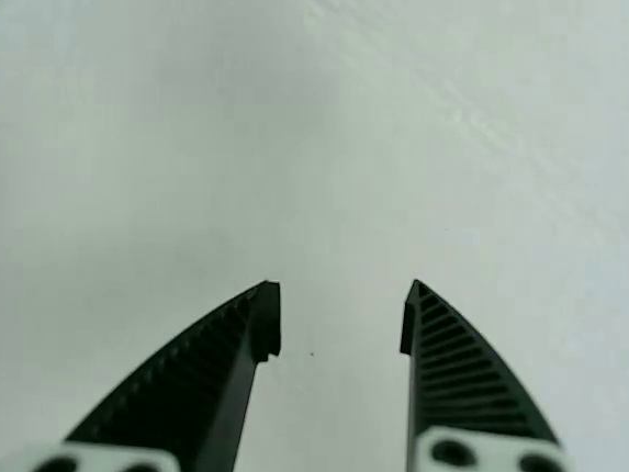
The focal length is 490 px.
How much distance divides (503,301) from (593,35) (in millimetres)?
113

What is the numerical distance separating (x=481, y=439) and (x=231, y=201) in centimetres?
16.1

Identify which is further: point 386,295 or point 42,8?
point 42,8

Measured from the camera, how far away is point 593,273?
7.68 inches

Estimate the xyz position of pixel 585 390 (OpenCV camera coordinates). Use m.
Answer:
(0.103, 0.059, 0.193)

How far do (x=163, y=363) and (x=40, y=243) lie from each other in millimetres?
167

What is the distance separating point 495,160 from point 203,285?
13.4cm

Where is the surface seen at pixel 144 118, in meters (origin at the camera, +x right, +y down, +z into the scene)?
(-0.079, -0.055, 0.227)

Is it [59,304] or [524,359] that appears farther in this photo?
[59,304]

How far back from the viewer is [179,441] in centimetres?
8.2

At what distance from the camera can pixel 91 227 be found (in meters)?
0.227

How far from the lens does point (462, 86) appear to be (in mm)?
207

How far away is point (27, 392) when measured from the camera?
0.744ft

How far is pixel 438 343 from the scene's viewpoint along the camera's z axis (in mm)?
105

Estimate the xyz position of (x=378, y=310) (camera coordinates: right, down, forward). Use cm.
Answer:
(2.6, 3.1, 20.6)

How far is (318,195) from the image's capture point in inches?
8.38

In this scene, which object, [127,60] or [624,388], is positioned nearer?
[624,388]

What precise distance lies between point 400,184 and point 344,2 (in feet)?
0.278

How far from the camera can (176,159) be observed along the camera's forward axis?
0.223m

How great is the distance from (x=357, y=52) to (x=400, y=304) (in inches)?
4.32

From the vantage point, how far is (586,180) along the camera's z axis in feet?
0.649
